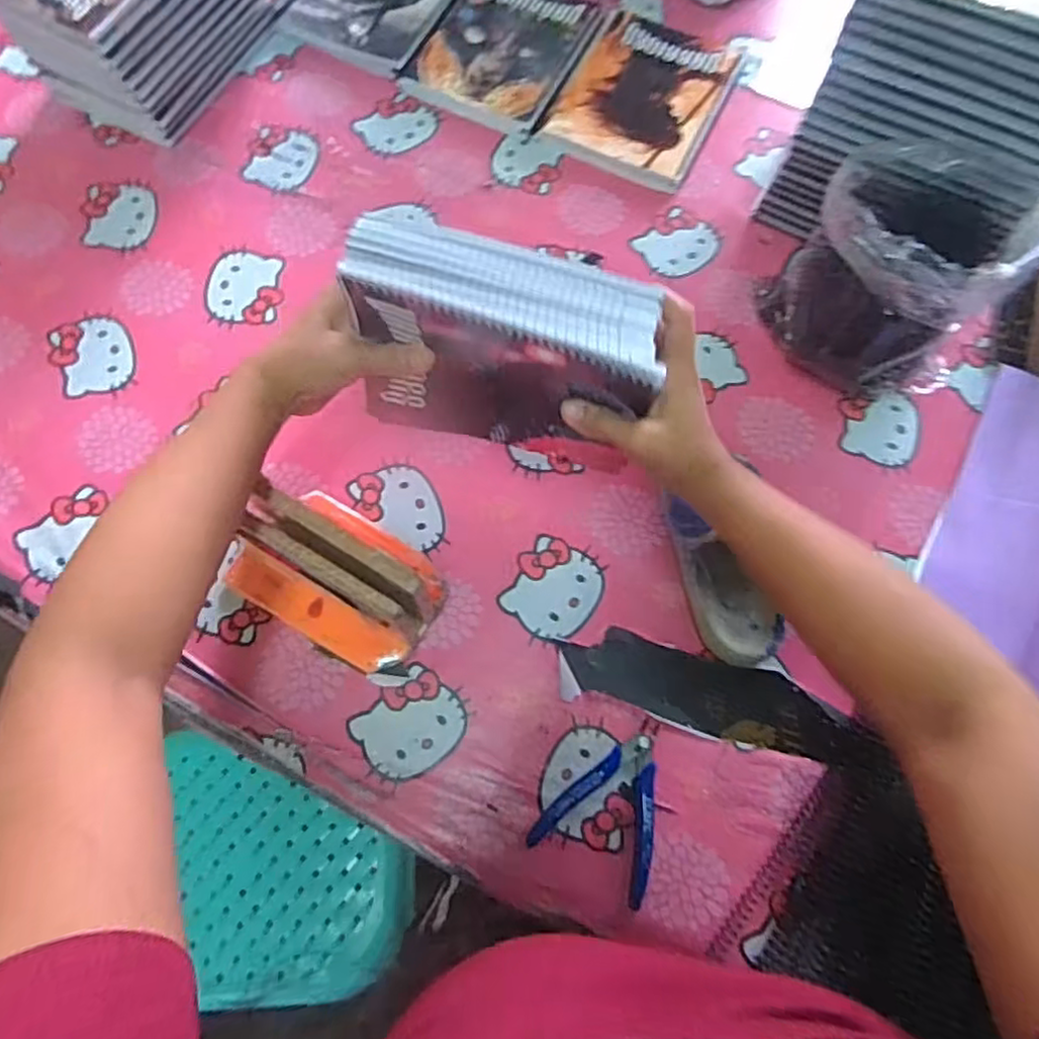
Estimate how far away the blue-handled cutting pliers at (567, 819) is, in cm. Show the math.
Opposite edges: (635, 736), (635, 912)
Physical size parallel to the image plane ≈ 12.8 cm
Size in pixels = 912 - 736 = 176 px
Focal length ≈ 680 px
Distance = focal length * physical size / size in pixels = 680 * 12.8 / 176 = 49.5 cm
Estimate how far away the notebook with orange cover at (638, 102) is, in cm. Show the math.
Opposite edges: (676, 30), (603, 169)
Physical size parallel to the image plane ≈ 16.5 cm
Size in pixels = sqrt((676 - 603)^2 + (169 - 30)^2) = 157 px
Distance = focal length * physical size / size in pixels = 680 * 16.5 / 157 = 71.5 cm
